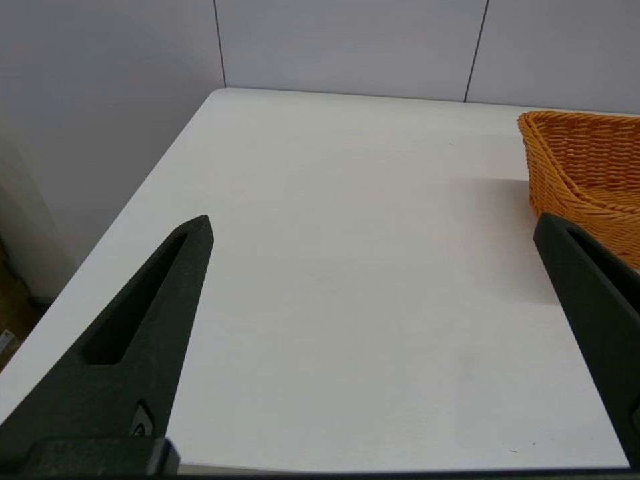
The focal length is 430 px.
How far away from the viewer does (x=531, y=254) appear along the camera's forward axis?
418mm

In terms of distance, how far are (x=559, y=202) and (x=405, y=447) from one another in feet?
0.816

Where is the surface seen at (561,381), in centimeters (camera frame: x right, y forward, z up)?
(18.2, 30.9, -10.6)

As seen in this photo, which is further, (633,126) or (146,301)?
(633,126)

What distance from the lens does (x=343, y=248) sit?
418 millimetres

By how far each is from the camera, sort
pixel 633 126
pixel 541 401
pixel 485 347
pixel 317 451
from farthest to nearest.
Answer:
pixel 633 126 > pixel 485 347 > pixel 541 401 > pixel 317 451

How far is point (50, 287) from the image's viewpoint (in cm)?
114.1

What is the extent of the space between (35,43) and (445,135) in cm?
64.4

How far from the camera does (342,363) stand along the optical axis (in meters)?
0.319

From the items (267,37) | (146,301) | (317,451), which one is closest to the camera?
(146,301)

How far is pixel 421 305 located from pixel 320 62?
1.521 ft

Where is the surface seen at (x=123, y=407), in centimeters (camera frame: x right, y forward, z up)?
(-3.1, 6.8, -2.6)

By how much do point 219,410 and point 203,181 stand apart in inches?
11.15

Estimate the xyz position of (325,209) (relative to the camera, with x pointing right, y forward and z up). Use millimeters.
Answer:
(7, 465, 33)

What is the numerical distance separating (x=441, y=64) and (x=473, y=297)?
0.439 metres

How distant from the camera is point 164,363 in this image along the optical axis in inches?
3.38

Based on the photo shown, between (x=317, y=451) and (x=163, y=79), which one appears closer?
(x=317, y=451)

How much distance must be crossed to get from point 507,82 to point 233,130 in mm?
438

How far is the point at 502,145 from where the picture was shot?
59.6 cm

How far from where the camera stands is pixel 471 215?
0.464 metres

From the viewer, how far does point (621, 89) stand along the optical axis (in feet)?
2.172

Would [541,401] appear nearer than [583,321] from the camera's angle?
No

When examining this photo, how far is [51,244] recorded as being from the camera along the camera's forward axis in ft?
3.368
